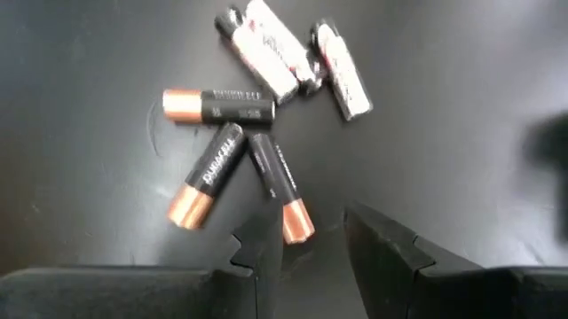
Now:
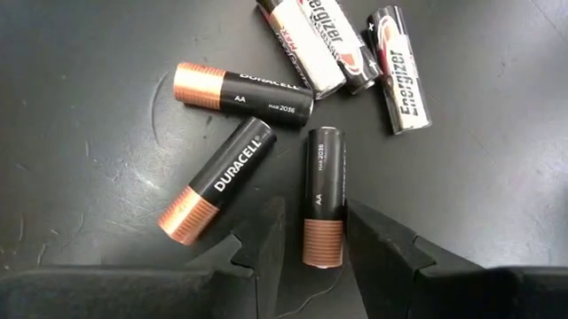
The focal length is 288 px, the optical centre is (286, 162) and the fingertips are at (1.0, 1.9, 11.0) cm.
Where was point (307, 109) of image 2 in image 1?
[270, 111]
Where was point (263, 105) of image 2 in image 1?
[235, 113]
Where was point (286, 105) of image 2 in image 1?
[252, 110]
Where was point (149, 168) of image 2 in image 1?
[154, 175]
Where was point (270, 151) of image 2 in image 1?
[246, 148]
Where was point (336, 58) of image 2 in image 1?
[289, 68]
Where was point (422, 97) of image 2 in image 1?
[363, 87]
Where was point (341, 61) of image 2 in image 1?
[293, 70]
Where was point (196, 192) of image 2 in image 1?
[192, 187]
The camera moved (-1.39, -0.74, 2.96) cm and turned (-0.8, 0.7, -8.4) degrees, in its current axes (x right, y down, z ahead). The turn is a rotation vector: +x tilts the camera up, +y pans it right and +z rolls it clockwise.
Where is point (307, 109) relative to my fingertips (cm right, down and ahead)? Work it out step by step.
Same point in image 1: (270, 111)
Lens distortion: small
Without the rotation = (270, 111) rotated by (0.8, -0.7, 8.4) degrees = (274, 105)
Parallax in x = 274 - 307 = -33 px
Pixels from centre = 274 - 286 = -12 px
Depth = (focal length · move right - pixels from centre · move ahead) / parallax = (288 · (-1.39) - (-12) · 2.96) / (-33) = (-400.32 - (-35.52)) / (-33) = -364.8 / (-33) = 11.1 cm
Right of the camera = (x - centre x) · depth / focal length = (307 - 286) · 11.1 / 288 = 0.8 cm
Down from the camera = (y - centre y) · depth / focal length = (109 - 162) · 11.1 / 288 = -2.0 cm
From the fingertips = (right, down, depth) - fingertips = (0.8, -2.0, 11.1) - (1.0, 1.9, 11.0) = (-0.2, -3.9, 0.1) cm
If I closed now, would that point be between the fingertips? no
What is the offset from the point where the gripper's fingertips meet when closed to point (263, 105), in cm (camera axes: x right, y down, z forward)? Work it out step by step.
Same point in image 1: (235, 113)
Lens distortion: small
Without the rotation = (235, 113) rotated by (0.8, -0.7, 8.4) degrees = (239, 102)
Parallax in x = 239 - 263 = -24 px
Pixels from centre = 239 - 286 = -47 px
Depth = (focal length · move right - pixels from centre · move ahead) / parallax = (288 · (-1.39) - (-47) · 2.96) / (-24) = (-400.32 - (-139.12)) / (-24) = -261.2 / (-24) = 10.9 cm
Right of the camera = (x - centre x) · depth / focal length = (263 - 286) · 10.9 / 288 = -0.9 cm
Down from the camera = (y - centre y) · depth / focal length = (105 - 162) · 10.9 / 288 = -2.2 cm
From the fingertips = (right, down, depth) - fingertips = (-0.9, -2.2, 10.9) - (1.0, 1.9, 11.0) = (-1.9, -4.1, -0.1) cm
If I closed now, would that point be between the fingertips? no
